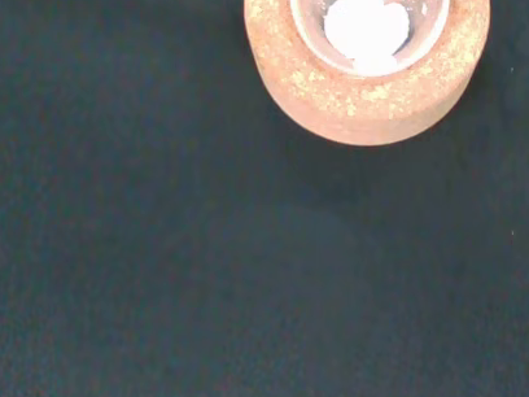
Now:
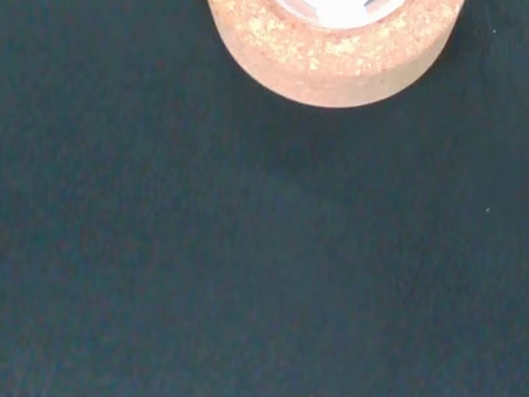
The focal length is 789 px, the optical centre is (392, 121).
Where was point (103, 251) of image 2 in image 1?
[170, 283]
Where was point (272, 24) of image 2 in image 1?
[313, 75]
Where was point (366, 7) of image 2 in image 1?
[395, 55]
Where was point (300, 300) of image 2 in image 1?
[347, 321]
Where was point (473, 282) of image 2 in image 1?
[503, 300]
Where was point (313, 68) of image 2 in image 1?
[351, 113]
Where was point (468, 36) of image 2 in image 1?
[489, 75]
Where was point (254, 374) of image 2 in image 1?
[309, 389]
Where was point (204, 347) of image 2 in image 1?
[263, 366]
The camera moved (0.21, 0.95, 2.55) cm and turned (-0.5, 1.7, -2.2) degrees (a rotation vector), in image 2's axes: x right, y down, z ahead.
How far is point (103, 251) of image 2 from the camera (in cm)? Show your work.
Same point in image 1: (170, 283)
Lens distortion: small
With the camera's turn undone = (170, 283) rotated by (0.5, -1.7, 2.2) degrees = (139, 268)
Disparity in x = 139 − 103 = 36 px
Pixels from centre = 139 − 392 = -253 px
Depth = (focal length × move right − pixels from centre × move ahead) ÷ disparity = (789 × 0.21 − (-253) × 2.55) ÷ 36 = (165.69 − (-645.15)) ÷ 36 = 810.84 ÷ 36 = 22.5 cm
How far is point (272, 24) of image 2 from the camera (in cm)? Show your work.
Same point in image 1: (313, 75)
Lens distortion: small
With the camera's turn undone = (313, 75) rotated by (0.5, -1.7, 2.2) degrees = (291, 64)
Disparity in y = 64 − 24 = 40 px
Pixels from centre = 64 − 121 = -57 px
Depth = (focal length × move down − pixels from centre × move ahead) ÷ disparity = (789 × 0.95 − (-57) × 2.55) ÷ 40 = (749.55 − (-145.35)) ÷ 40 = 894.9 ÷ 40 = 22.4 cm
